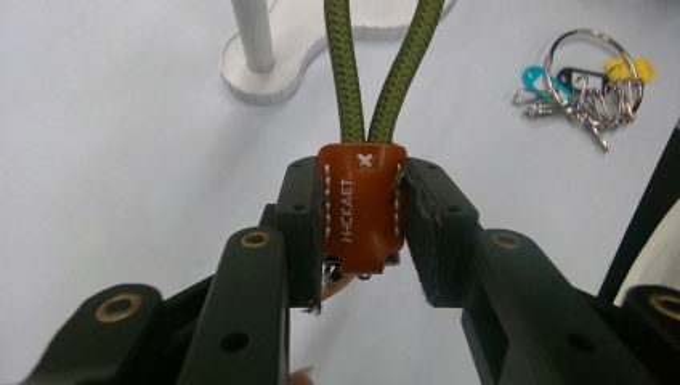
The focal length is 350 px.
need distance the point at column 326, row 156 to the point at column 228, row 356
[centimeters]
6.0 cm.
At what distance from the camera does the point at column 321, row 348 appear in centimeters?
22.4 cm.
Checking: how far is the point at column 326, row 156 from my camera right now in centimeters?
9.6 cm.
